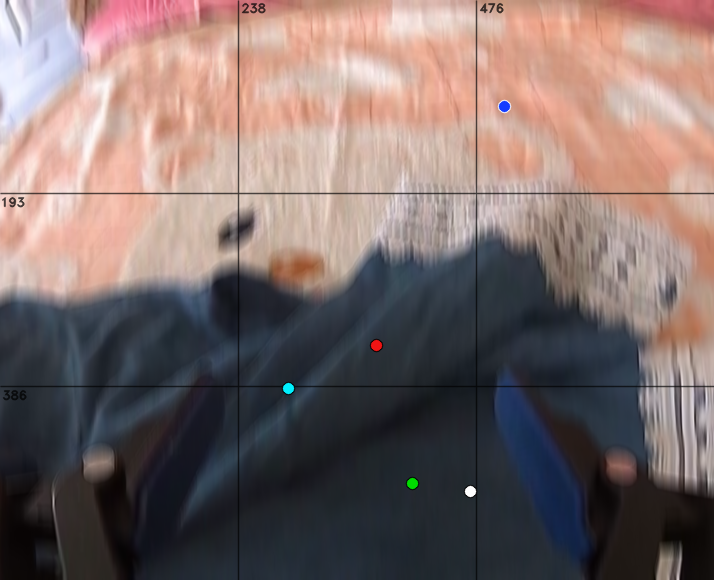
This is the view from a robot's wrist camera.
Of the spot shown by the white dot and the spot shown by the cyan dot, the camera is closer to the spot shown by the white dot.
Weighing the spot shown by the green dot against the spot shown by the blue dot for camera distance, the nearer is the spot shown by the green dot.
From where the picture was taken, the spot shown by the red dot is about 187 mm away.
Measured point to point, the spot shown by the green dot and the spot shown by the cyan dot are 68 mm apart.
